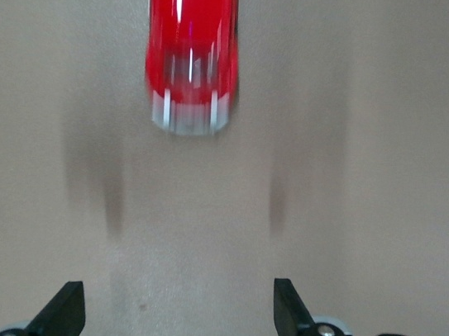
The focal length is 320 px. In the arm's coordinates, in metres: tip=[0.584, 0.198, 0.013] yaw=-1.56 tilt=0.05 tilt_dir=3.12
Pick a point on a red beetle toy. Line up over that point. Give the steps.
Red beetle toy: pixel (192, 48)
Where the gripper would land: (182, 269)
Gap right in the picture ≈ 0.008 m
Gap up in the picture ≈ 0.118 m
Picture right, in the arm's axes = (cos(yaw), sin(yaw)) = (cos(-1.56), sin(-1.56)) = (0.011, -1.000)
Picture up, in the arm's axes = (-sin(yaw), cos(yaw)) = (1.000, 0.011)
Move = gap right * picture right + gap up * picture up = 0.008 * (0.011, -1.000) + 0.118 * (1.000, 0.011) = (0.118, -0.007) m
New position = tip + move = (0.584, 0.198) + (0.118, -0.007) = (0.702, 0.191) m
Length of the move = sqrt(0.118^2 + (-0.007)^2) = 0.118 m
Lined up before moving (within 0.02 m)? 0.118 >= 0.02, so no
